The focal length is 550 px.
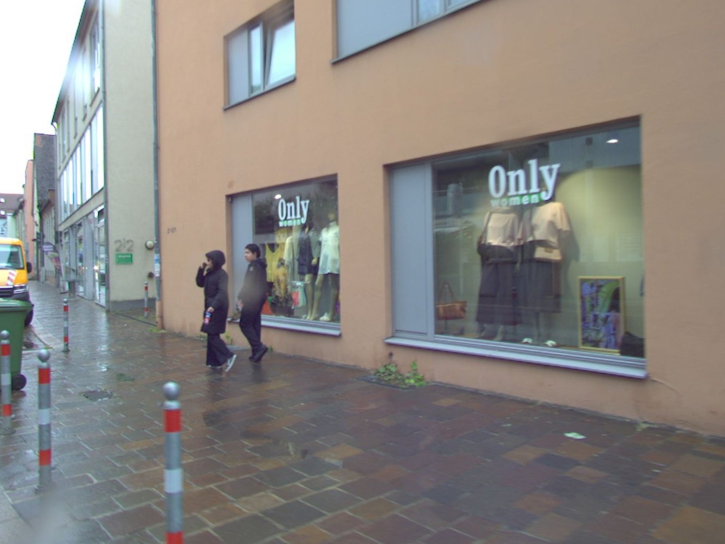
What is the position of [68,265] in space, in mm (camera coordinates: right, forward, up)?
(-14707, 25904, 315)

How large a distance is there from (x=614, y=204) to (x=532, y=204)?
83 cm

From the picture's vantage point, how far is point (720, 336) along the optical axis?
474 cm

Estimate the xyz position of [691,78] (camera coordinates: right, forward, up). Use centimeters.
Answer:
(267, 479, 154)

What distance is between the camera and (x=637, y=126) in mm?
5890

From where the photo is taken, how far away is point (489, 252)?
6.95 metres

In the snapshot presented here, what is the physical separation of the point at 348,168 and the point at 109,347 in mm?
10904

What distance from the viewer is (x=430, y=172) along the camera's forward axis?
6.72 metres

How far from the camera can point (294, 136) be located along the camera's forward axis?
8288mm

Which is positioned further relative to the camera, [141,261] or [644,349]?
[141,261]

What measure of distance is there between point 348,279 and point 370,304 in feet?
1.59

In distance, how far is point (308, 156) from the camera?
8.05 m

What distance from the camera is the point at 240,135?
9.31 m

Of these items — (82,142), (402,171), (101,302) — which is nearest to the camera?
(402,171)

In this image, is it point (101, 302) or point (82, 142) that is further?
point (82, 142)

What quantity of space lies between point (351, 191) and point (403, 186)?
0.81 meters

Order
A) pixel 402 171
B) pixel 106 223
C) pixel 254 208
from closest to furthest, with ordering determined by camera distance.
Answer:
pixel 402 171
pixel 254 208
pixel 106 223

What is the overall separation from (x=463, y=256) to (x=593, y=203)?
1.68 meters

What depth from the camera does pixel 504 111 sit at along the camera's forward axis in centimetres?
591

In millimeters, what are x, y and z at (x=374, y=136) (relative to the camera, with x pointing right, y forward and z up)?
(145, 7169, 1723)

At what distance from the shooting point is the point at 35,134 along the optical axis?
145 ft

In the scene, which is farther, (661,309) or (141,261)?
(141,261)

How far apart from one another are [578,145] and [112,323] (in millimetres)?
13367
